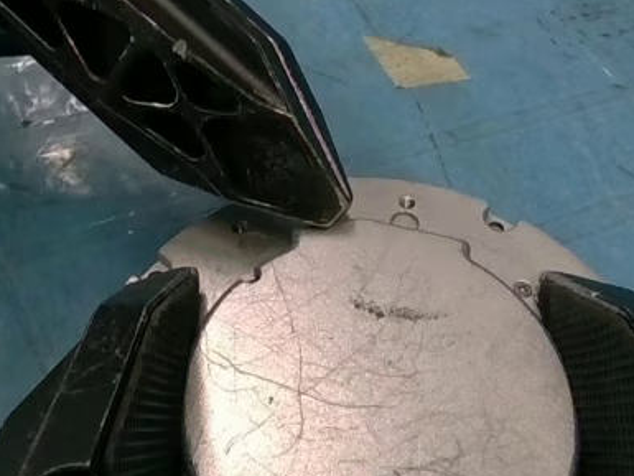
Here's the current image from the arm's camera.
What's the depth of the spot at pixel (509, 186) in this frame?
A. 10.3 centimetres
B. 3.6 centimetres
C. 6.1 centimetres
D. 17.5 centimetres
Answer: D. 17.5 centimetres
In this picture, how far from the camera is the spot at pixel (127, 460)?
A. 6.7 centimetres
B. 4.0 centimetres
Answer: A. 6.7 centimetres
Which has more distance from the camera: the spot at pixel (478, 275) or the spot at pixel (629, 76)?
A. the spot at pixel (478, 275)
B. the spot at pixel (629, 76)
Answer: B. the spot at pixel (629, 76)
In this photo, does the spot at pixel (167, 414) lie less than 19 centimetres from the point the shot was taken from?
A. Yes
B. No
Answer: A. Yes
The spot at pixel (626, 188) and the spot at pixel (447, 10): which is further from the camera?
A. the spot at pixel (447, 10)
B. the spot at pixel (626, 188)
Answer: A. the spot at pixel (447, 10)
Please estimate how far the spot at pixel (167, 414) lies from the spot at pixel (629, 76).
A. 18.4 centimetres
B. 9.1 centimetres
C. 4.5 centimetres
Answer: A. 18.4 centimetres
